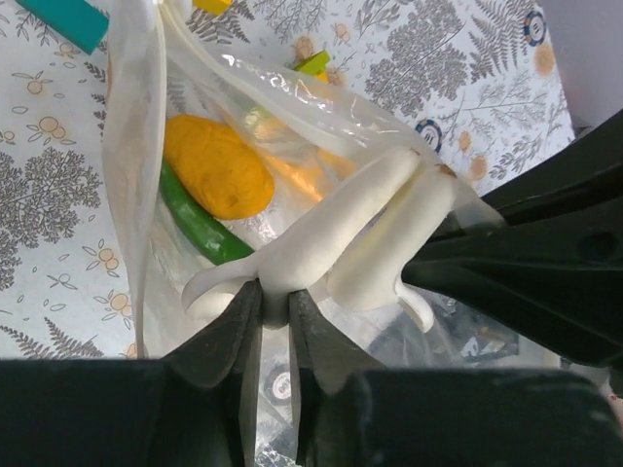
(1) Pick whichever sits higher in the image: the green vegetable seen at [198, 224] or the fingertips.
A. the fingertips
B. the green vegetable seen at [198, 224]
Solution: B
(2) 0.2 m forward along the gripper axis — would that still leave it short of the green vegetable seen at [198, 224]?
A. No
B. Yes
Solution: A
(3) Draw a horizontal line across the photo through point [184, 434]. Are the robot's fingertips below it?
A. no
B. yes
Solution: A
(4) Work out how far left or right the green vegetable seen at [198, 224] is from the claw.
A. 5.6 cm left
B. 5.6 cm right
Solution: A
